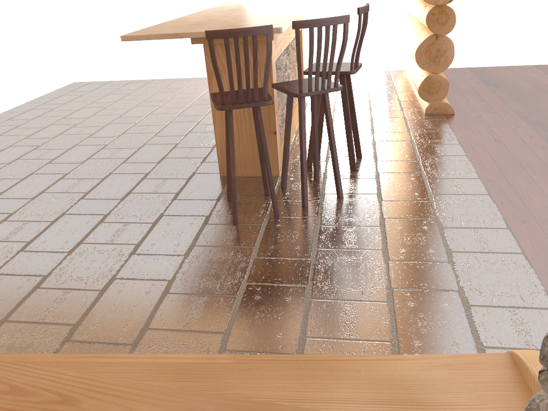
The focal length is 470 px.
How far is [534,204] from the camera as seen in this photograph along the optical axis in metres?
3.38

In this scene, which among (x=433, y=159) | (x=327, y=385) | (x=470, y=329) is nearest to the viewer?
(x=327, y=385)

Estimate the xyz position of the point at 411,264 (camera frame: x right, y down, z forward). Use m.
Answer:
(0.82, 0.35, 2.81)

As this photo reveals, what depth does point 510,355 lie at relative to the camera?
6.13ft

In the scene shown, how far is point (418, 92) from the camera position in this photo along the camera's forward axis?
17.6 feet

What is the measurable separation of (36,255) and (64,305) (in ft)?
2.32

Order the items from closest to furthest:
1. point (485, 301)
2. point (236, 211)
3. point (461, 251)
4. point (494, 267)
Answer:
point (485, 301), point (494, 267), point (461, 251), point (236, 211)

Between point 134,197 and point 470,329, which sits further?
point 134,197

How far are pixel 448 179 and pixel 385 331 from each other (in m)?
1.95

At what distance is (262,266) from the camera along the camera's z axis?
290 centimetres

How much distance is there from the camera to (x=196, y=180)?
4.17m

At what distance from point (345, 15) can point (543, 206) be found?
1.91 metres

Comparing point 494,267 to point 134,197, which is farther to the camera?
point 134,197

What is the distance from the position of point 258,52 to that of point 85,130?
307cm

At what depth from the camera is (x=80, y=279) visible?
2906 mm

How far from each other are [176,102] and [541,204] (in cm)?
499

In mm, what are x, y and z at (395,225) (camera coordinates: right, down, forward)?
(828, 133, 3241)

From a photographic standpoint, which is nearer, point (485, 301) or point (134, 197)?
point (485, 301)

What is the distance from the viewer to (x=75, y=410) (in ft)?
4.84

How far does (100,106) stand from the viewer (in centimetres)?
689

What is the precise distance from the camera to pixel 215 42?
3.57 m

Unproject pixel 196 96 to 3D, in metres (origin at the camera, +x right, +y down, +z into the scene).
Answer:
(-1.16, -1.63, 7.09)

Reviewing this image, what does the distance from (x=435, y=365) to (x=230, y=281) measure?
129 centimetres
